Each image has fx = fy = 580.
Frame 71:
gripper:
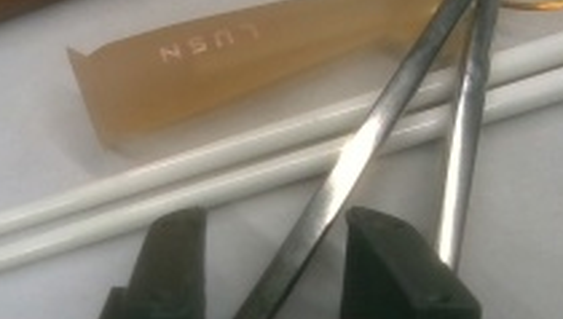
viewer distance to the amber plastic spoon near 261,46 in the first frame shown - 12 centimeters
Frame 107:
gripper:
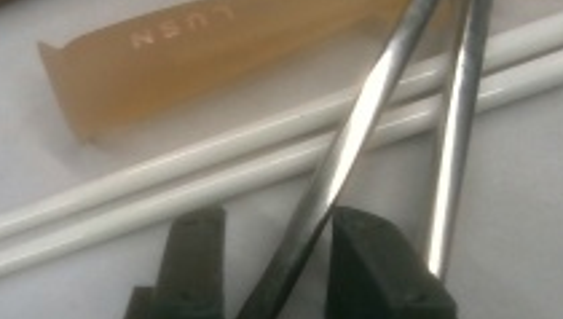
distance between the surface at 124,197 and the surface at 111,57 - 3 centimeters
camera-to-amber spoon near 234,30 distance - 11 centimeters
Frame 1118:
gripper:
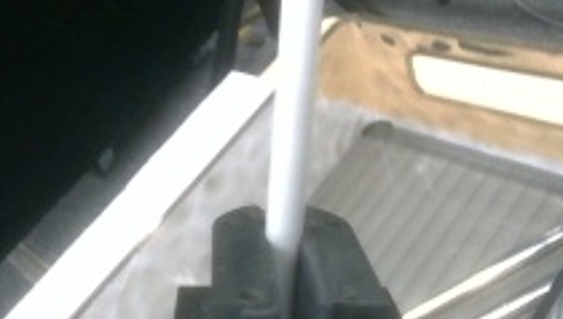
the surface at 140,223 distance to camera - 37 centimeters
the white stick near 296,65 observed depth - 9 centimeters
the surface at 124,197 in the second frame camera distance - 11 centimeters
